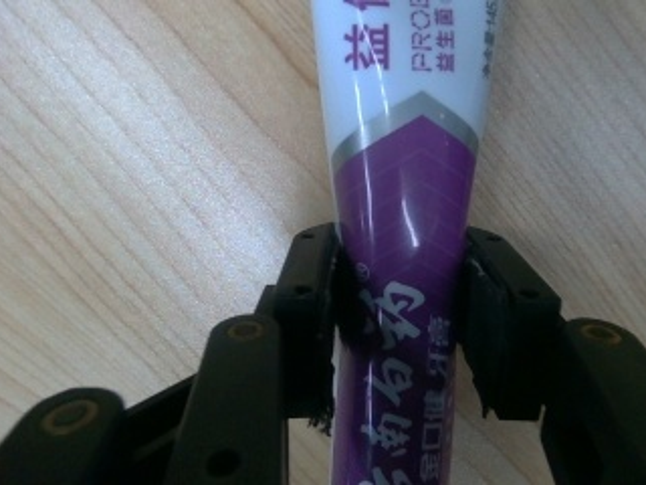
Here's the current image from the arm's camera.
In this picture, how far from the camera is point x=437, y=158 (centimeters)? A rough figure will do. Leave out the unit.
7
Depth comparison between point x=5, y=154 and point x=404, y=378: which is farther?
point x=5, y=154
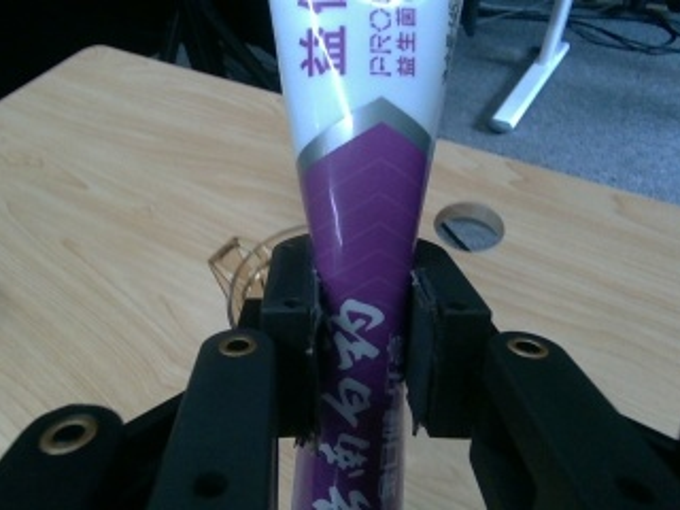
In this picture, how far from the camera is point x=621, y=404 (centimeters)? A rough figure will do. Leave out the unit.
26
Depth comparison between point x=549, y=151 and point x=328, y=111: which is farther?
point x=549, y=151
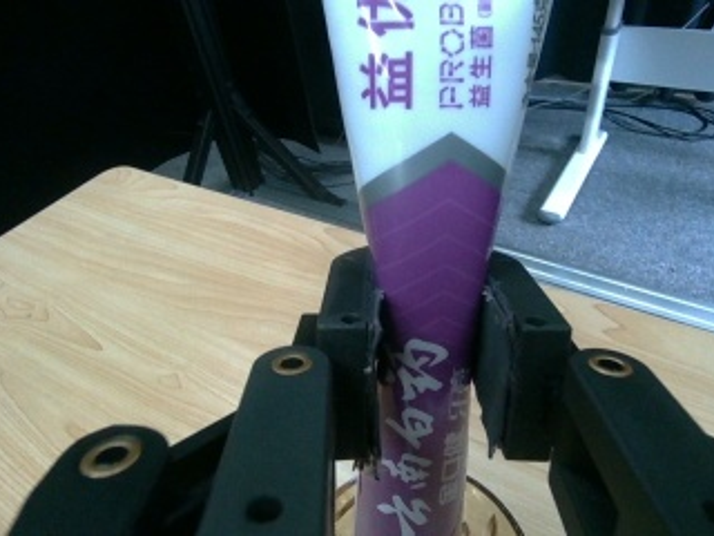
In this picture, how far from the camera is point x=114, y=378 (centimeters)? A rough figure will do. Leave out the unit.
35
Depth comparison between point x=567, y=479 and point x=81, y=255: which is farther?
point x=81, y=255
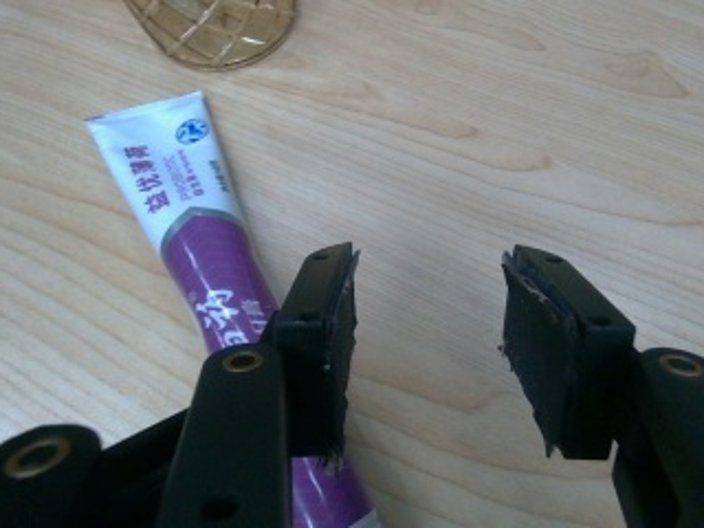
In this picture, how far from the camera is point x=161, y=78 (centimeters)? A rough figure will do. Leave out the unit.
21
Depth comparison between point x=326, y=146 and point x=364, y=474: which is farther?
point x=326, y=146
